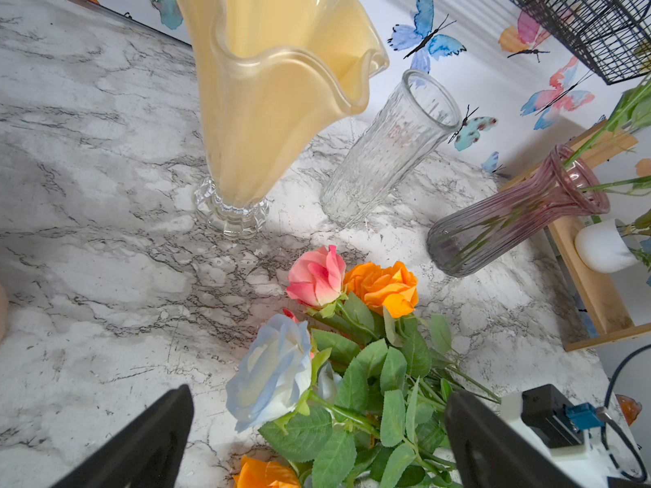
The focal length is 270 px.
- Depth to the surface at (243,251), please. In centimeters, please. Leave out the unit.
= 32.4
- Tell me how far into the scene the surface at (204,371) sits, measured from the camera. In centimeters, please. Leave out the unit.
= 25.9
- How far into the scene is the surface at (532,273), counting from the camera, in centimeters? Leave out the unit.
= 61.2
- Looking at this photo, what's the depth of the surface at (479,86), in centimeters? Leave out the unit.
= 54.8
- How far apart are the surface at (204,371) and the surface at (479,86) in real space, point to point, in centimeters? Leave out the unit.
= 64.8
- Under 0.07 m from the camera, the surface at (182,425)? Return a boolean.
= false
